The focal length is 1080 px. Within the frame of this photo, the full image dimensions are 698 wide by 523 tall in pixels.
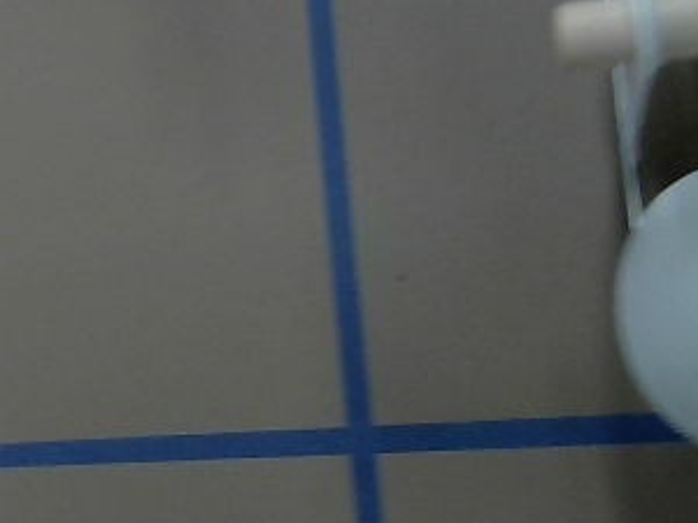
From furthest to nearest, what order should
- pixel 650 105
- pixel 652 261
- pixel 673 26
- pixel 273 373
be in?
pixel 273 373
pixel 650 105
pixel 652 261
pixel 673 26

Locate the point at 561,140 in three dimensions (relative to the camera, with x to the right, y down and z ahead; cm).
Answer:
(7.3, -4.2, 37.9)

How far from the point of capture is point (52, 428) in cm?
42.5

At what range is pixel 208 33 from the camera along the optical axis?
0.41 m

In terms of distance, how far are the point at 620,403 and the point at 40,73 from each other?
0.26 metres

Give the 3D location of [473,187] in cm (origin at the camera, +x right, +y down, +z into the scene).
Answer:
(4.4, -2.7, 38.6)

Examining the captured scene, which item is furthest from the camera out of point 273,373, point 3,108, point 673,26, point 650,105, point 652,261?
point 3,108

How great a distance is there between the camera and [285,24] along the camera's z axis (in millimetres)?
405

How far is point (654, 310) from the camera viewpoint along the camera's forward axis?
0.879 ft

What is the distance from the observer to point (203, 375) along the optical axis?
16.12 inches

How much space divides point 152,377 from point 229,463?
0.04 meters

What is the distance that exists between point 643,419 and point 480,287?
69 mm

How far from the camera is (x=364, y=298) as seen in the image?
15.54 inches

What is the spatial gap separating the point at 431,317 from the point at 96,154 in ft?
0.49

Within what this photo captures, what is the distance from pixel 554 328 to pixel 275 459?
0.367ft

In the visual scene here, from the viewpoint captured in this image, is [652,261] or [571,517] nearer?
[652,261]

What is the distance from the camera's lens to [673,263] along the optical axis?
0.870ft

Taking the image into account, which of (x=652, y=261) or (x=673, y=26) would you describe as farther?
(x=652, y=261)

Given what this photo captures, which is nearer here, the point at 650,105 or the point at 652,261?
the point at 652,261

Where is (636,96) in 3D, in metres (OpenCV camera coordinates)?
(0.096, -0.056, 0.372)

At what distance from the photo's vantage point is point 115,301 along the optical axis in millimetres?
419

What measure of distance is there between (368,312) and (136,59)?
0.451 feet

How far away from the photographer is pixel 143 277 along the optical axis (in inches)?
16.41
